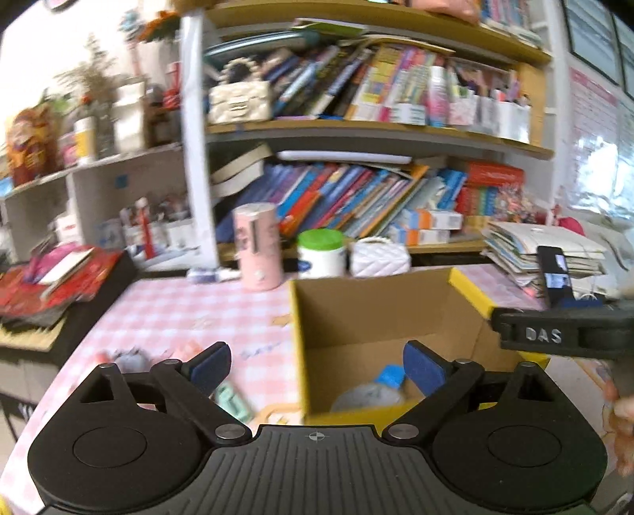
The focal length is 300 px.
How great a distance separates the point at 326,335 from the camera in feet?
1.38

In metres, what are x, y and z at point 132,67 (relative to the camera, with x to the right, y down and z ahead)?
(-0.532, -0.592, 0.569)

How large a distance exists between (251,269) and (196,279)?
140mm

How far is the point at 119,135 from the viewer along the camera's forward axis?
0.44 meters

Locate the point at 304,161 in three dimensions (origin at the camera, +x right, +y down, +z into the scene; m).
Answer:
(-0.033, -0.259, 0.652)

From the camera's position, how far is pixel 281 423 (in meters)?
0.31

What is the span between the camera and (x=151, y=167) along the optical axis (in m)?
0.80

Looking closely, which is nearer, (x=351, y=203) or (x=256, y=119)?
(x=256, y=119)

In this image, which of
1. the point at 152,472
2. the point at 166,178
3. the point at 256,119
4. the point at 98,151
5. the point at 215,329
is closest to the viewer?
the point at 152,472

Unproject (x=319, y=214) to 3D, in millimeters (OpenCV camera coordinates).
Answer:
(2, -143, 704)

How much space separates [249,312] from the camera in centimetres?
52.0

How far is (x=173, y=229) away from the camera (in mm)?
767

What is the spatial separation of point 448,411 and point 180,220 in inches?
33.16

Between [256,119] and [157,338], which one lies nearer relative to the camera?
[157,338]

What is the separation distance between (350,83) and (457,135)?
10.88 inches

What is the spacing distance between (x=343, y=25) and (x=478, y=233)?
2.123 ft

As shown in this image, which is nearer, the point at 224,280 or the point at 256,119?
the point at 256,119

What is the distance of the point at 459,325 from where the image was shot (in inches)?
15.32

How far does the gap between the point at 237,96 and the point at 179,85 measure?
0.680 feet

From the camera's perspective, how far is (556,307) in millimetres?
428

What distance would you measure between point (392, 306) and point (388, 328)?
38 mm

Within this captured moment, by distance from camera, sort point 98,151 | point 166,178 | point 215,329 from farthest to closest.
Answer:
point 166,178 > point 98,151 > point 215,329

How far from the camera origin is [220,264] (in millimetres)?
652
